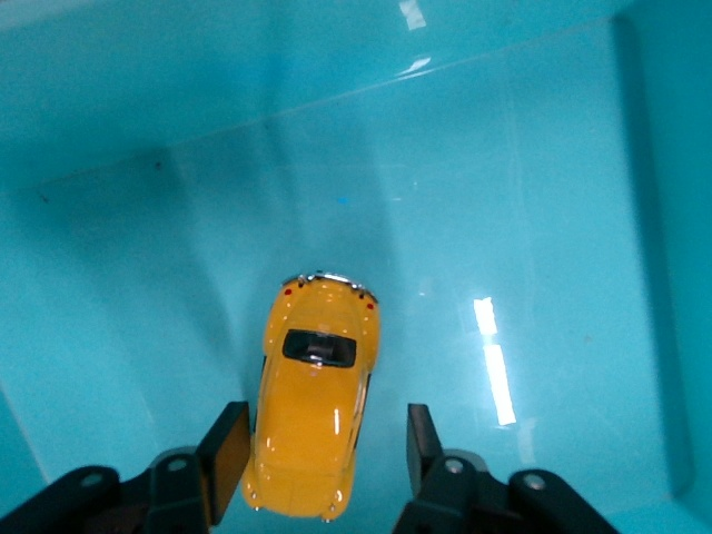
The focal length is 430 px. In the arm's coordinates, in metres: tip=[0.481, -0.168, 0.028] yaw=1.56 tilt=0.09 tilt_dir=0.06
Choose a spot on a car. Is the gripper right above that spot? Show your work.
Car: pixel (310, 395)
Where the gripper would land: (330, 425)
Offset right in the picture: about -0.005 m
Offset up in the picture: about 0.018 m
Picture right, in the arm's axes = (cos(yaw), sin(yaw)) = (cos(1.56), sin(1.56)) = (0.011, 1.000)
Picture up, in the arm's axes = (-sin(yaw), cos(yaw)) = (-1.000, 0.011)
Move = offset right * picture right + offset up * picture up = -0.005 * (0.011, 1.000) + 0.018 * (-1.000, 0.011) = (-0.018, -0.005) m
Target = tip + move = (0.481, -0.168) + (-0.018, -0.005) = (0.463, -0.173) m
Length of the move = sqrt((-0.018)^2 + (-0.005)^2) = 0.019 m
Lined up (within 0.02 m)? 0.019 < 0.02, so yes
